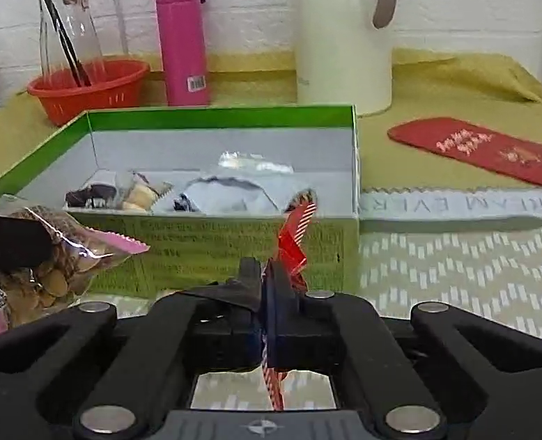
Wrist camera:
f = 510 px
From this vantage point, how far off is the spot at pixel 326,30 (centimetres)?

It's about 63.4 cm away.

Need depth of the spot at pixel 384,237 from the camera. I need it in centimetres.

Approximately 41.1 cm.

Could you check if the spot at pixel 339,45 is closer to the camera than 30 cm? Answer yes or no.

No

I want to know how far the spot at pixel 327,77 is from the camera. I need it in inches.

Looks like 26.1 in.

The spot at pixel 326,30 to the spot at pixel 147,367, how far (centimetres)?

Just about 62.8 cm.

